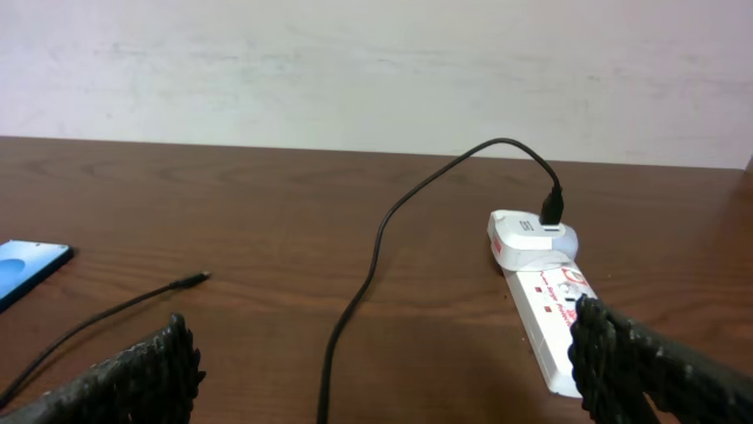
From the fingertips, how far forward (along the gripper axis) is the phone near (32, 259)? 232 mm.
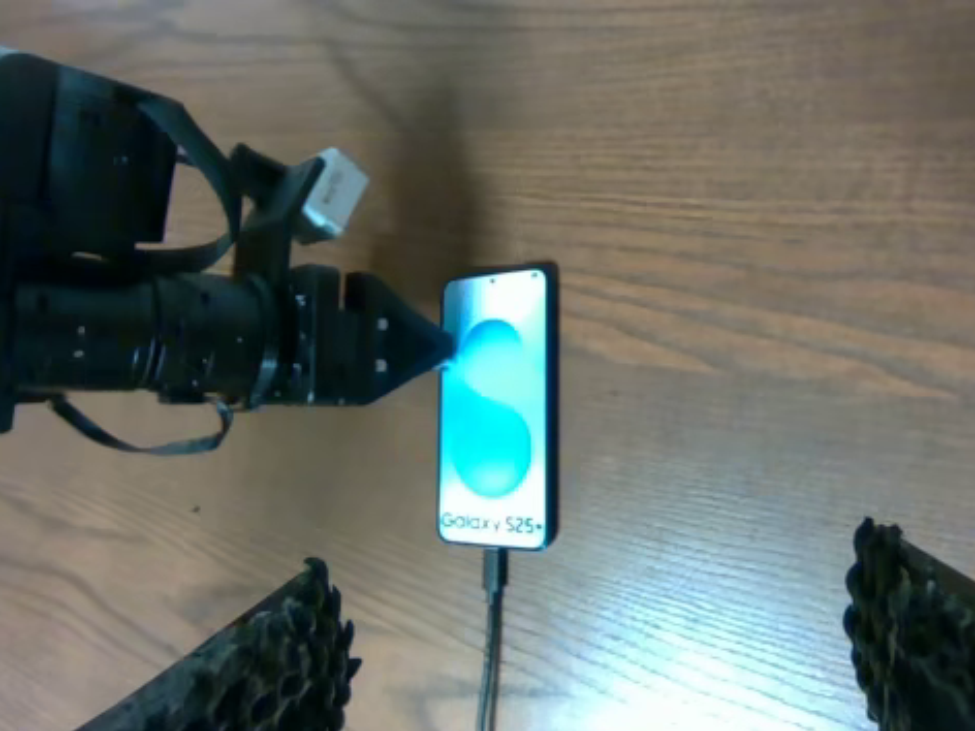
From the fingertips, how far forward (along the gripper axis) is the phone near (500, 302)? 297 mm.
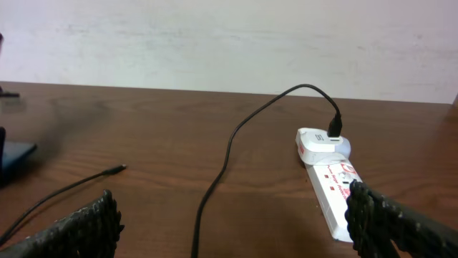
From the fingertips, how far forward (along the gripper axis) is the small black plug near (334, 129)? 233 mm.
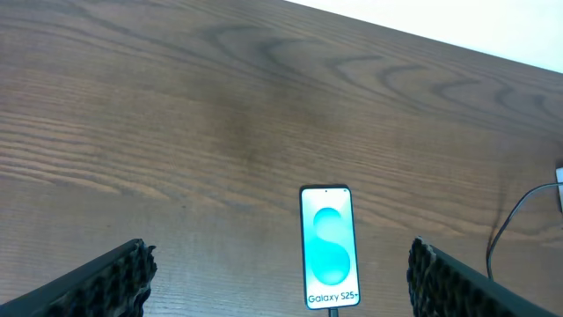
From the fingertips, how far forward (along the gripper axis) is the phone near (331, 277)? 200 mm.
